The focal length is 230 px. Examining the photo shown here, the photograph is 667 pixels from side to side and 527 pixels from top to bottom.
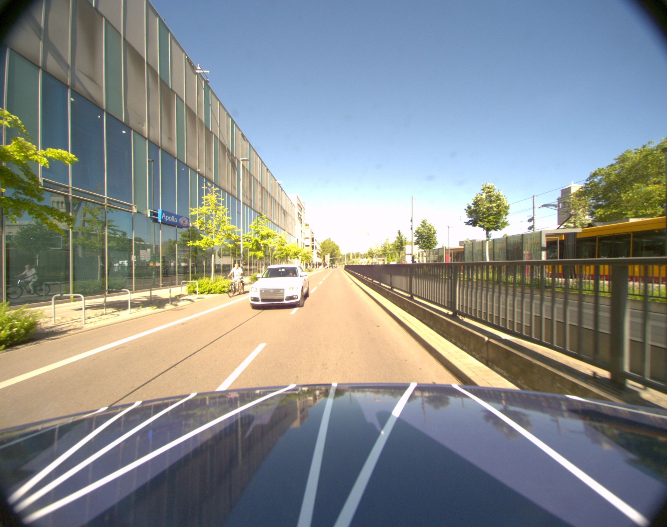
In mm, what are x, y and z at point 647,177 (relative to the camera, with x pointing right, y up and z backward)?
(39010, 10986, -29191)

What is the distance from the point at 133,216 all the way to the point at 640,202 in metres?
50.4

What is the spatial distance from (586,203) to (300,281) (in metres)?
63.8

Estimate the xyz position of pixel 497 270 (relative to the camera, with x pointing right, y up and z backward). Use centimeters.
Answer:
(799, -23, -1155)

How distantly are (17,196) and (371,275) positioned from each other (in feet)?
43.9

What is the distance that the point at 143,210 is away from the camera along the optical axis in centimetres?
1361

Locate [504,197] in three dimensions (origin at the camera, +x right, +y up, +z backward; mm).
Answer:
(9820, 3969, -13538)

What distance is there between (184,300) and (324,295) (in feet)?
23.1

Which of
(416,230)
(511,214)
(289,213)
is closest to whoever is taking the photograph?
(511,214)

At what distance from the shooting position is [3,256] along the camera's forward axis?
7918mm

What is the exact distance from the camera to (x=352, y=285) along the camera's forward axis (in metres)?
18.1

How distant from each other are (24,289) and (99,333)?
478 inches

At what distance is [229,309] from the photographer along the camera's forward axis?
31.1 feet

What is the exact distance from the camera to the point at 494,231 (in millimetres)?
13759

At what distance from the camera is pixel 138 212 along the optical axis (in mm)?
13274

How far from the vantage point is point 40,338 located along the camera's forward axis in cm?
590

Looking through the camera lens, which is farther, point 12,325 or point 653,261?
point 653,261

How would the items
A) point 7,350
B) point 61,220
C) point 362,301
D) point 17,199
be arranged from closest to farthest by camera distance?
point 7,350
point 17,199
point 61,220
point 362,301

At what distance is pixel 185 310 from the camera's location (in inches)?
377

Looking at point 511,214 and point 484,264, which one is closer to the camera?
point 511,214

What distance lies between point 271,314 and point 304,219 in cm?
7257

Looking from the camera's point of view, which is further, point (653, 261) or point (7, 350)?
point (653, 261)

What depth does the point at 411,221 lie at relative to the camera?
1178 inches
